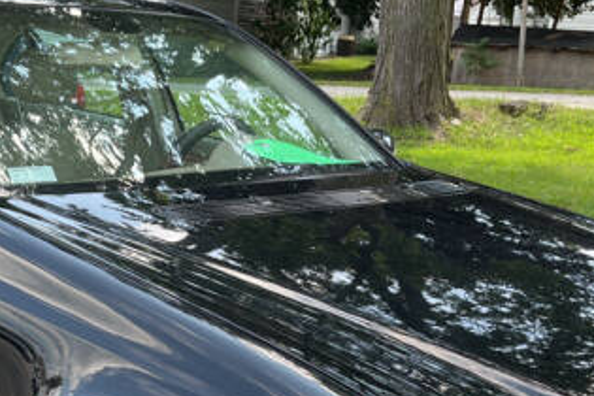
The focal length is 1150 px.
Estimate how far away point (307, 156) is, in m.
3.525
